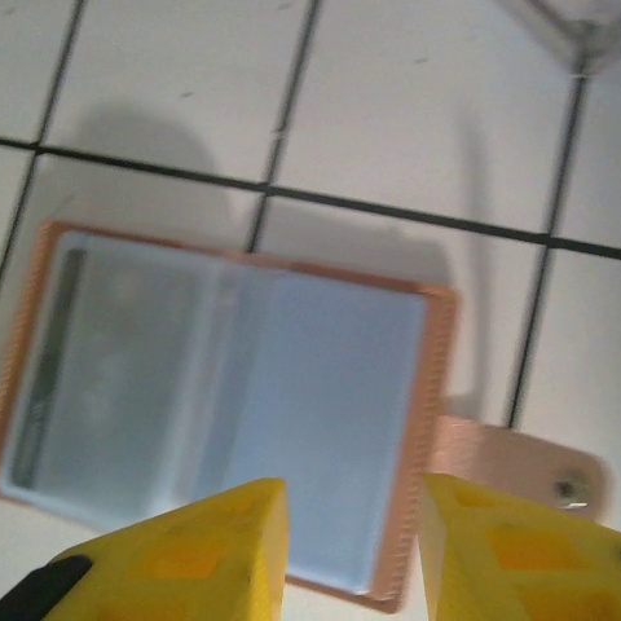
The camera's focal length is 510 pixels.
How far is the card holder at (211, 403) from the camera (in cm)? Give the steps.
Physical span ≈ 15.4 cm
Opposite edges: (4, 362), (430, 452)
Span in pixels = √((430 − 4)² + (452 − 362)²) = 435 px
Distance = focal length × physical span / span in pixels = 510 × 15.4 / 435 = 18.1 cm
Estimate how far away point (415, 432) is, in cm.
16.5
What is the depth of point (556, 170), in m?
0.17
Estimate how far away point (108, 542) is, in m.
0.07
